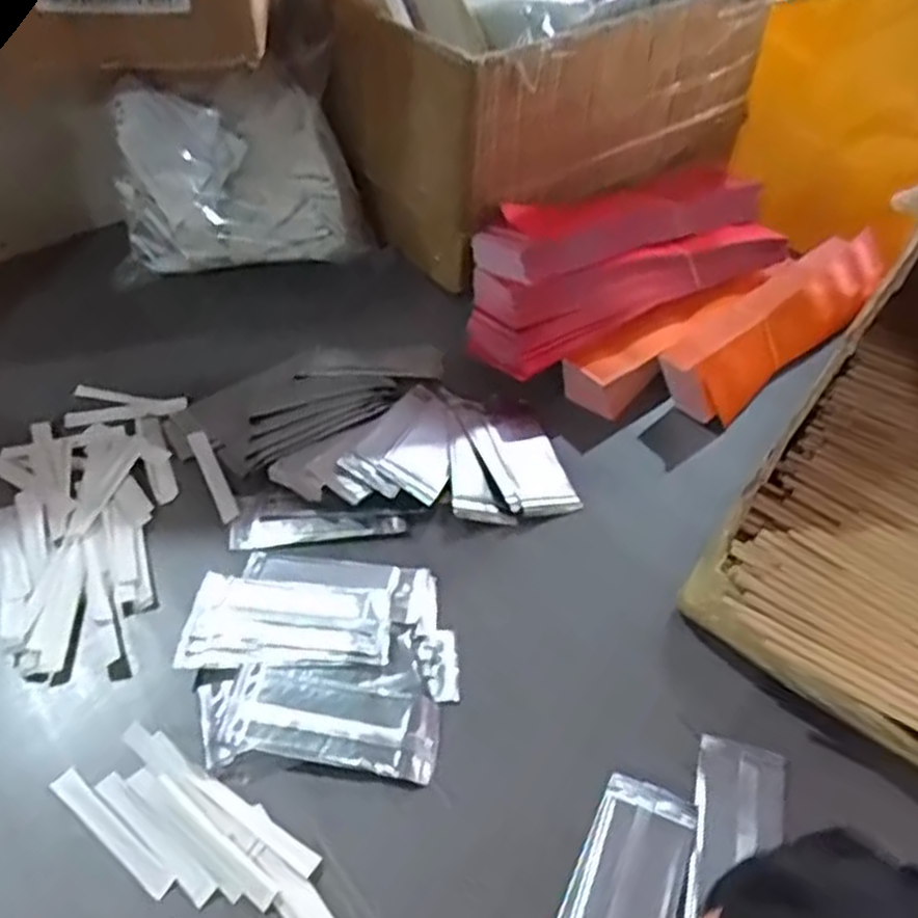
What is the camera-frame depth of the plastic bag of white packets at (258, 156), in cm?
75.1
